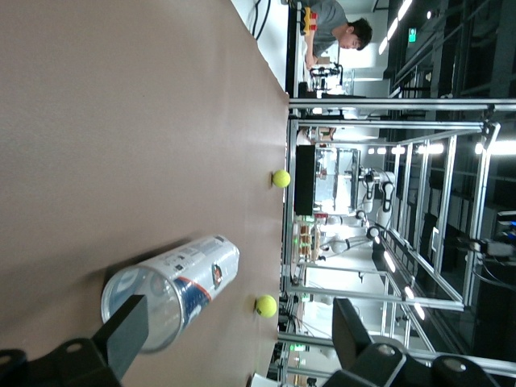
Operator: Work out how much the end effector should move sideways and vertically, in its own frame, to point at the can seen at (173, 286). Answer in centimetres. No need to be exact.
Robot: left: 6 / down: 2
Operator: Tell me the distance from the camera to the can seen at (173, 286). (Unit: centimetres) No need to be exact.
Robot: 26
